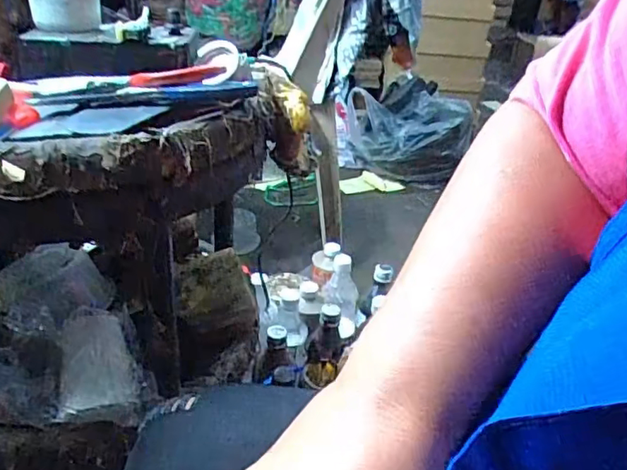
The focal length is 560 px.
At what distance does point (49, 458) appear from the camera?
509mm

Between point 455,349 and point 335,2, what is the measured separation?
89.2cm

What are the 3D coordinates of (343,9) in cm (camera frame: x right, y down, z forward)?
(5.4, -40.7, 101.7)

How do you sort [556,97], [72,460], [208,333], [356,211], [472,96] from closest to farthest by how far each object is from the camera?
[556,97] → [72,460] → [208,333] → [356,211] → [472,96]

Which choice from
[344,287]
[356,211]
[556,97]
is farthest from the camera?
[356,211]

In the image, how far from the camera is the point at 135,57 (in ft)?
1.743

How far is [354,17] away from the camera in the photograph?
1.027 metres

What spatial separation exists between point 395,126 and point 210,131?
4.290ft

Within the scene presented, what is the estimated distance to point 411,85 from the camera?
180.6 cm

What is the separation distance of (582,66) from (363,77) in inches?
66.84

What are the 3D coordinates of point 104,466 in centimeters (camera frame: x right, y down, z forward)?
(-19.1, 21.2, 51.6)

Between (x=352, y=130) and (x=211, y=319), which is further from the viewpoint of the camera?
(x=352, y=130)

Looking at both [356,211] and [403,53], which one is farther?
[356,211]

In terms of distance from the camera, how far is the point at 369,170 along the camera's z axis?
172.5 cm

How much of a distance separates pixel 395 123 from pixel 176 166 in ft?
4.408

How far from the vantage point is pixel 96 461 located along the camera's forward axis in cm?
51.3

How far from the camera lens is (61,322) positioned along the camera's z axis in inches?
20.49

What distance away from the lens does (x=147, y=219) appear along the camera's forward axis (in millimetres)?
423

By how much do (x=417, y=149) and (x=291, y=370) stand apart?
1066mm

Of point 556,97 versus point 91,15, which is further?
point 91,15

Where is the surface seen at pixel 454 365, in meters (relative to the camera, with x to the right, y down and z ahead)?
(0.055, 0.050, 0.218)

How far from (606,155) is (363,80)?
1.744 m

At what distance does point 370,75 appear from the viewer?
6.222 feet
